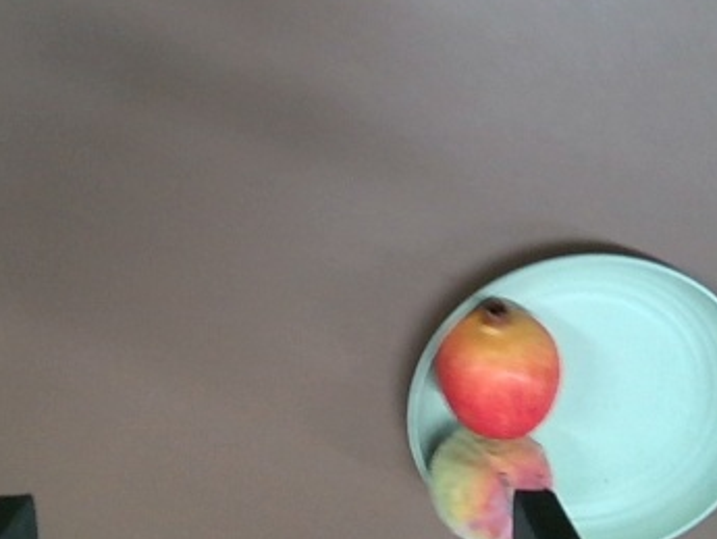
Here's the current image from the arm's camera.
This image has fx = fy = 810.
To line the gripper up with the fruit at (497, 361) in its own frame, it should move 111 mm right and 60 mm down.
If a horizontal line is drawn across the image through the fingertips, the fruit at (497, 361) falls above it.
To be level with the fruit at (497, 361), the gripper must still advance 294 mm.
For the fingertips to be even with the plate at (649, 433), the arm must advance 354 mm.
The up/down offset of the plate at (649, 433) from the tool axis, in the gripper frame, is 129 mm down.
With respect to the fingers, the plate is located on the right.
